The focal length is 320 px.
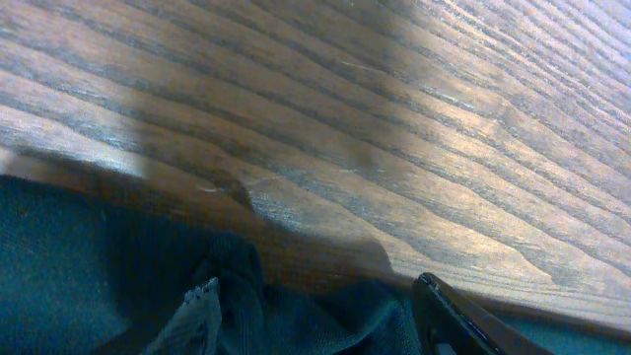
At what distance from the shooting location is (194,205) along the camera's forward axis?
0.113 m

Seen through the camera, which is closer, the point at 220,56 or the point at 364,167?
the point at 220,56

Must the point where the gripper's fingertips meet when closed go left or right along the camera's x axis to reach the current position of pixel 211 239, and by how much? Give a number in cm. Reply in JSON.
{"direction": "left", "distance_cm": 3.6}

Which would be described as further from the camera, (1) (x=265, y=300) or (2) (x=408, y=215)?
(2) (x=408, y=215)

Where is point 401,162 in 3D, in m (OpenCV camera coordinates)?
(0.035, -0.007, 0.135)

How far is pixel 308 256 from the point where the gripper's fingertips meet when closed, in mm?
34

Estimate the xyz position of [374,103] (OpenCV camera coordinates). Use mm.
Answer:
(22, -30, 127)

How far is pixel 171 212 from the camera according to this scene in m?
0.111

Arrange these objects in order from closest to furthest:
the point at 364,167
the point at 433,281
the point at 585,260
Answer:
the point at 433,281
the point at 364,167
the point at 585,260

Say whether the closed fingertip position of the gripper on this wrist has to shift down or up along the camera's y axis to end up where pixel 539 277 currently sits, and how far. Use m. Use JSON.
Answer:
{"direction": "down", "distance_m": 0.020}

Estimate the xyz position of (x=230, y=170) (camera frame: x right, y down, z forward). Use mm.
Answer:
(-32, -3, 115)

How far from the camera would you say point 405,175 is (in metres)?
0.136

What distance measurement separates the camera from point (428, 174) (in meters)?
0.140

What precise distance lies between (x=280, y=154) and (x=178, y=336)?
6.9 centimetres

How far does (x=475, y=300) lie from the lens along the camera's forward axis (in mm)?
160

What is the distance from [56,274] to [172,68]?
0.075m

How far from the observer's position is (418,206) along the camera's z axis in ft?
0.463

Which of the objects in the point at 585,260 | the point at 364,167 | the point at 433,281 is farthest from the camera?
the point at 585,260

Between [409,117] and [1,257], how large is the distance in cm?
14.6

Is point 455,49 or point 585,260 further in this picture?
point 585,260

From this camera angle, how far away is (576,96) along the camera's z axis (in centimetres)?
15.8

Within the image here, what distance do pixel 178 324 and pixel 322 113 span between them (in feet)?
0.275

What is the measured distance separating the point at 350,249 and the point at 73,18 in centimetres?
12.3

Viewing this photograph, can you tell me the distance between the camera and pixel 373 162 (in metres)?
0.131

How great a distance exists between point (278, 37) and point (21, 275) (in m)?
0.111

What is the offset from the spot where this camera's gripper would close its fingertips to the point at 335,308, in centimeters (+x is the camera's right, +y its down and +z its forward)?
(0.8, 1.9, 3.4)

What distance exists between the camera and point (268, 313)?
116mm
